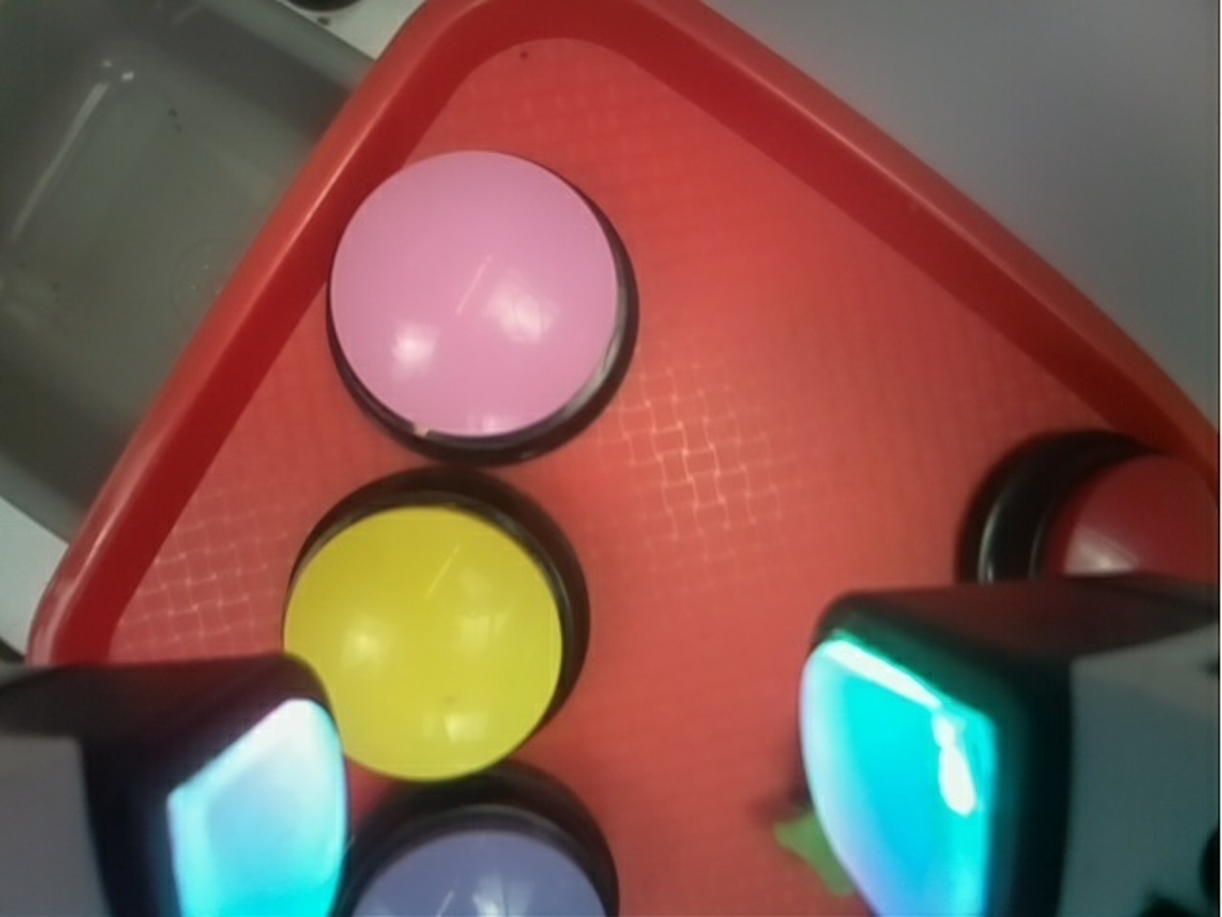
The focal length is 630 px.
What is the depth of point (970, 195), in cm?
19.6
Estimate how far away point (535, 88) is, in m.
0.18
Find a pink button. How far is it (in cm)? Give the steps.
Pixel: (485, 310)
Edges: (333, 277), (633, 328)
Size in the image = sqrt((633 - 333)^2 + (328 - 277)^2) = 304 px
Actual size ≈ 7.6 cm
Distance = focal length * actual size / size in the image = 630 * 7.6 / 304 = 15.8 cm
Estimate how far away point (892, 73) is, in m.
0.19
